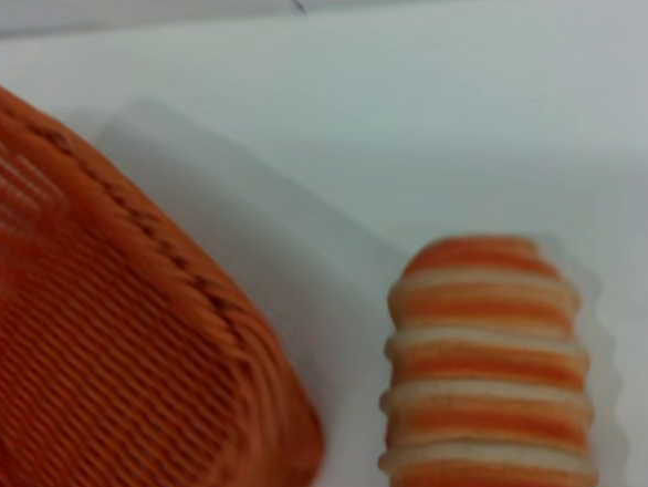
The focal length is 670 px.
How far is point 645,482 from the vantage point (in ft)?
0.722

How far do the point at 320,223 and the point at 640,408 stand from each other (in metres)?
0.150

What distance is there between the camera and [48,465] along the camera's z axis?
13.64 inches

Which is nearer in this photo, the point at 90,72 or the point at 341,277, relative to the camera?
the point at 341,277

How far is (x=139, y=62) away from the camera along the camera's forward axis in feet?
1.322

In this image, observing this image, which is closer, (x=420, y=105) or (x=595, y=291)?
(x=595, y=291)

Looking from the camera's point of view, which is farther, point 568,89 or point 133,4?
point 133,4

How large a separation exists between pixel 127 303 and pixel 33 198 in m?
0.089

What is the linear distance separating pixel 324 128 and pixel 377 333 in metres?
0.103

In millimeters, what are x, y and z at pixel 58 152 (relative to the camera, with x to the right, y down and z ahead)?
(-115, -40, 295)

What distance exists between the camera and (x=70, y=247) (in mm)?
376

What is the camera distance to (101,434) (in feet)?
1.098

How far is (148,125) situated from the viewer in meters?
0.383

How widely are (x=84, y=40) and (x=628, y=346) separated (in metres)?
0.373

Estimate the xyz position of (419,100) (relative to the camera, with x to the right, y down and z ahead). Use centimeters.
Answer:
(4.3, -6.4, 29.8)

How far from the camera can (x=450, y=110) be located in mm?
290

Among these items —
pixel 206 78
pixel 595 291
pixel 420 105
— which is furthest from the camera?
pixel 206 78

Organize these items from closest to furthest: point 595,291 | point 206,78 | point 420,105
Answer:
point 595,291 → point 420,105 → point 206,78

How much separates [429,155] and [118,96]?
210 millimetres

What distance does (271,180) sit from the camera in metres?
0.327

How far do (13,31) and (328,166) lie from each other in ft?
0.947

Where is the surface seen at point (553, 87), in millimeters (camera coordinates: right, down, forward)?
(92, -62, 270)

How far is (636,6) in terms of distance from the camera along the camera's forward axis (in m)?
0.262
